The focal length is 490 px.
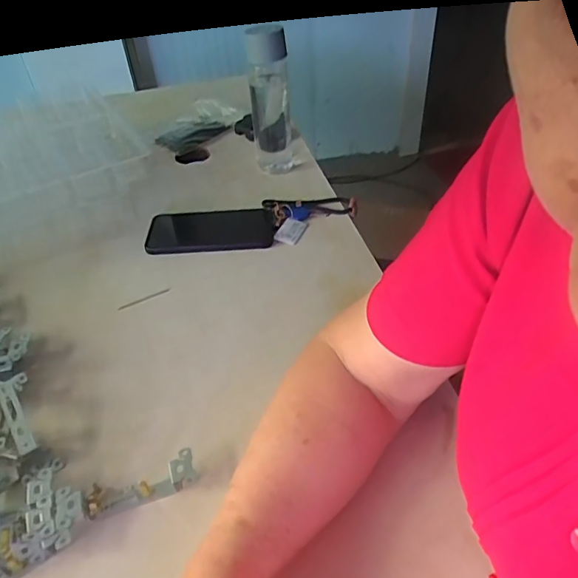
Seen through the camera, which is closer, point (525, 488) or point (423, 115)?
point (525, 488)

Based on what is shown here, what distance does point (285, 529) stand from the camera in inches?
12.95

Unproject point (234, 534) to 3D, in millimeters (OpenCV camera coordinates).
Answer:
(-35, 156, 312)

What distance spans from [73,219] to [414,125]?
1.949 m

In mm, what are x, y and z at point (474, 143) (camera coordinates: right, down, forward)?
(945, -745, 2500)

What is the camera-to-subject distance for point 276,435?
360 mm

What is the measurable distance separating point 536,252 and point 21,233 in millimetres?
581

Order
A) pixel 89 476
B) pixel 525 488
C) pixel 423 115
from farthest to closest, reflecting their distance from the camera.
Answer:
pixel 423 115 → pixel 89 476 → pixel 525 488

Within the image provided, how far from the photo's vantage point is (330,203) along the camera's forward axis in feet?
2.314

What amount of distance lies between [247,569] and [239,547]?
14 millimetres

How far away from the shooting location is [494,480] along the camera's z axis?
0.894 ft

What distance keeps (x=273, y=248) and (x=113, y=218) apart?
0.216 m

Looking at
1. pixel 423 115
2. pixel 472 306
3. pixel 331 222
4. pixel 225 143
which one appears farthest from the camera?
pixel 423 115

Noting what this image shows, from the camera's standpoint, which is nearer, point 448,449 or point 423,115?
point 448,449

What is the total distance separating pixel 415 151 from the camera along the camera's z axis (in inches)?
92.01

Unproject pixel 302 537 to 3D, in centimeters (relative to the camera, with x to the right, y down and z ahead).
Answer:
(1.0, 17.4, 34.3)

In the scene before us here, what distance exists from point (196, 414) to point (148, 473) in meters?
0.065

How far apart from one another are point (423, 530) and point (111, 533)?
0.786ft

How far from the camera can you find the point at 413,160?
7.676ft

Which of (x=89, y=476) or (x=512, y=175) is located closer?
(x=512, y=175)

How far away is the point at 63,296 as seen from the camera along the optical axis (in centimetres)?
63.0

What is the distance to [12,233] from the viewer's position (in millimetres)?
600

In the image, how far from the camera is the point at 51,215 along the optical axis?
0.598 m
